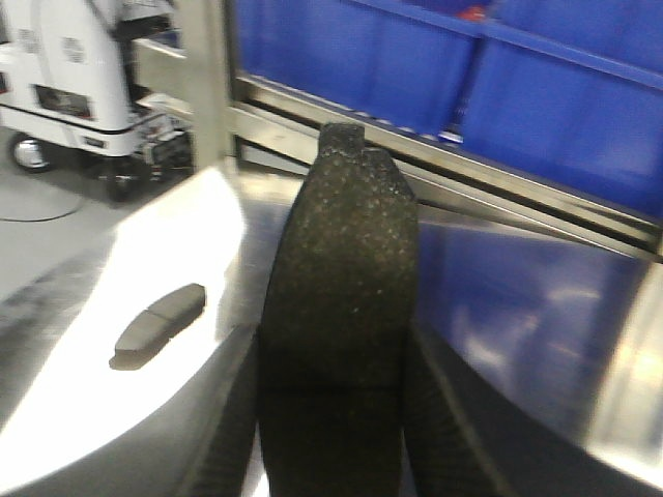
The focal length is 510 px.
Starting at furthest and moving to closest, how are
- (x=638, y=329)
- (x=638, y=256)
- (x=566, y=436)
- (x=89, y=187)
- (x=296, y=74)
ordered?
(x=89, y=187) → (x=296, y=74) → (x=638, y=256) → (x=638, y=329) → (x=566, y=436)

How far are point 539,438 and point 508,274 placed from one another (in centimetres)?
49.1

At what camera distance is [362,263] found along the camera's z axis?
0.111 meters

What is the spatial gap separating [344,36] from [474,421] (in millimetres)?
727

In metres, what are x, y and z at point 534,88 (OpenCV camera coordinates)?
(0.250, -0.178, 0.635)

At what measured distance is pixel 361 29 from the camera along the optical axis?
0.718 m

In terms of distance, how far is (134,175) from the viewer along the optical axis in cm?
214.7

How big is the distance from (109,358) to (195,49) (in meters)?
0.437

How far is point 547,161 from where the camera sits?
0.671 m

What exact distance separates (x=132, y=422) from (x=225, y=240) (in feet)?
0.778

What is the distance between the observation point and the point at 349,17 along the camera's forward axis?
71.5 cm

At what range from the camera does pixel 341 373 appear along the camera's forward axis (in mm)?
114

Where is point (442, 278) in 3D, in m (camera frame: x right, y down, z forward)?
(0.116, 0.047, 0.529)

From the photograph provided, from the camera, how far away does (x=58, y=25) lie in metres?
1.779

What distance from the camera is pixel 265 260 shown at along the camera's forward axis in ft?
1.759

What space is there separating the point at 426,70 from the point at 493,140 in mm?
135

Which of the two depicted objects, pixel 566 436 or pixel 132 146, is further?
pixel 132 146

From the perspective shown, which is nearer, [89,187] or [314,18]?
[314,18]

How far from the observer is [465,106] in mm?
734

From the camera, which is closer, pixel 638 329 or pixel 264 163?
pixel 638 329

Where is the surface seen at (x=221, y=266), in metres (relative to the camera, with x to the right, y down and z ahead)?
(-0.111, 0.035, 0.520)

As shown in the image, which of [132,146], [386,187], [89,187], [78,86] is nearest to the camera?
[386,187]

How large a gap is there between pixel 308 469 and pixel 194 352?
323 mm
